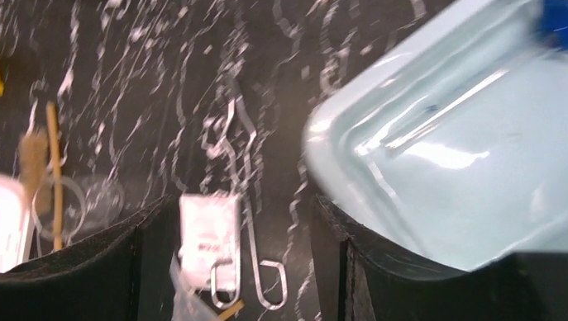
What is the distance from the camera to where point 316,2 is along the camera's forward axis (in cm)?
34.4

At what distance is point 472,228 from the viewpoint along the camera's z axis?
0.328 meters

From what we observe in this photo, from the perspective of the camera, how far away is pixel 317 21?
0.345 meters

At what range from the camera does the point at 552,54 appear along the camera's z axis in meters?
0.316

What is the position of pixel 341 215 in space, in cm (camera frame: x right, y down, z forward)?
(1.8, 1.8, 11.8)

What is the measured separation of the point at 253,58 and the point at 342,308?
30.0 cm

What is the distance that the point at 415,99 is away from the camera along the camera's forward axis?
0.330m

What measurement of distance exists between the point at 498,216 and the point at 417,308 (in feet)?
1.055

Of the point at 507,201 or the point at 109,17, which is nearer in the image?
the point at 507,201

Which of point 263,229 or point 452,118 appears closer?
point 452,118

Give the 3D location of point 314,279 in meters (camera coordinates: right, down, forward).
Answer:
(0.029, 0.116, 0.351)

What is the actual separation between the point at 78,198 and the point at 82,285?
1.230ft

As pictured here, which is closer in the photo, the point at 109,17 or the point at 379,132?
the point at 379,132

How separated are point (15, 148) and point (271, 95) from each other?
1.014 feet

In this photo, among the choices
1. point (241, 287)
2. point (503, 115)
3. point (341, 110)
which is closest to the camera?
point (341, 110)

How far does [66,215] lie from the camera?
0.388 meters

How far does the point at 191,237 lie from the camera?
36.5cm

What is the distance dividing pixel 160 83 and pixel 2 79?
0.204m

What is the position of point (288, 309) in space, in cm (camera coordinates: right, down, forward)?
(0.4, 14.8, 35.6)

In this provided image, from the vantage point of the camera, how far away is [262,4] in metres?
0.352

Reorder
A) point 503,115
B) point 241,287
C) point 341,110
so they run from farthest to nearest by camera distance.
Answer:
point 241,287
point 503,115
point 341,110

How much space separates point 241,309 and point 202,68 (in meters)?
0.249

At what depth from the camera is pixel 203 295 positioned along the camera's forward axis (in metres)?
0.367
